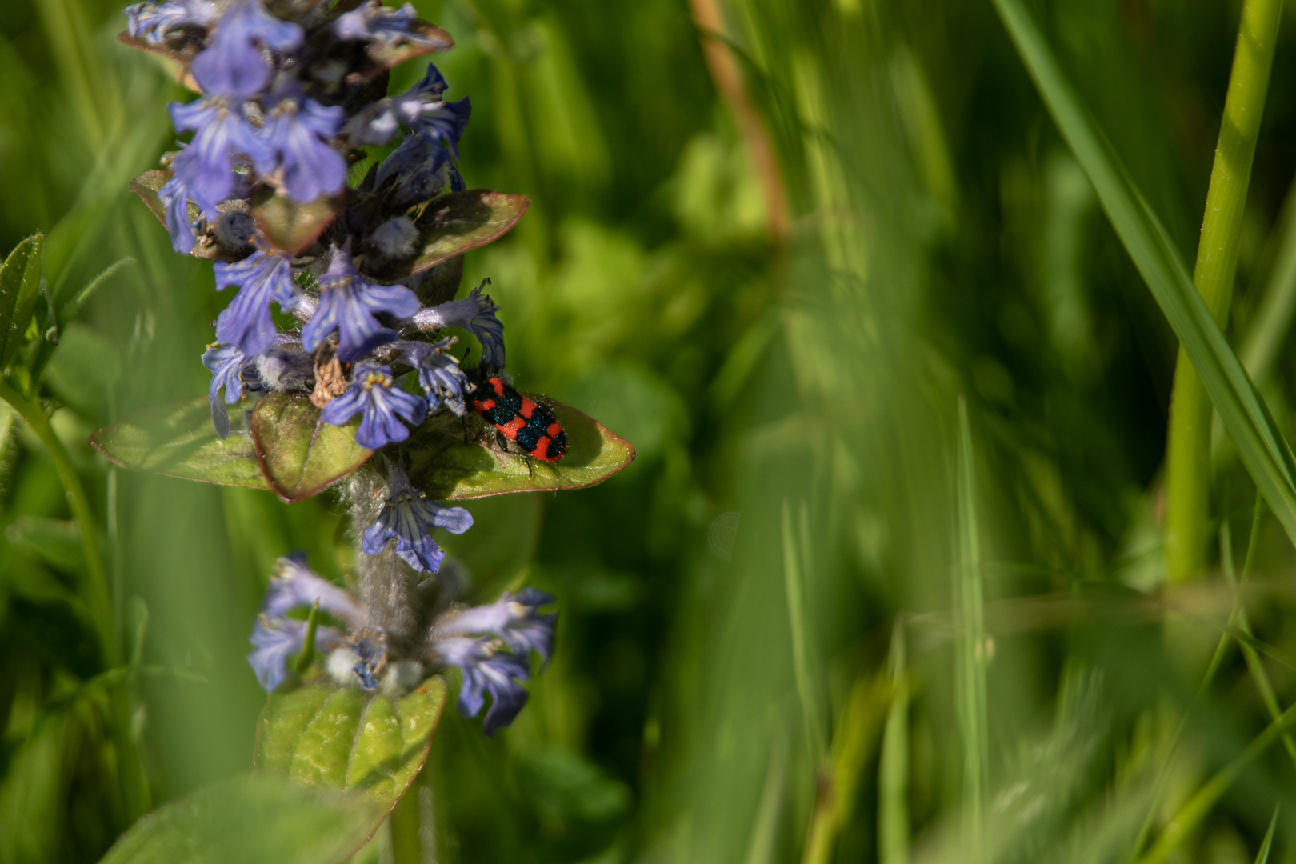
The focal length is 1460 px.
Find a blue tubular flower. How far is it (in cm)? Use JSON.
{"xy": [415, 115], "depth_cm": 12.3}
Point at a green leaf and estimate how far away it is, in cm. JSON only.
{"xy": [508, 468], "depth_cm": 13.1}
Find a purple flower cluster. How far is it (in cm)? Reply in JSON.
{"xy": [439, 646], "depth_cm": 14.2}
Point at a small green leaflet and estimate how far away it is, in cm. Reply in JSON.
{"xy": [349, 738], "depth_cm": 13.5}
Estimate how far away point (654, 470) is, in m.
0.19
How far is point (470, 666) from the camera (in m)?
0.14
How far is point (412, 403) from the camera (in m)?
0.12
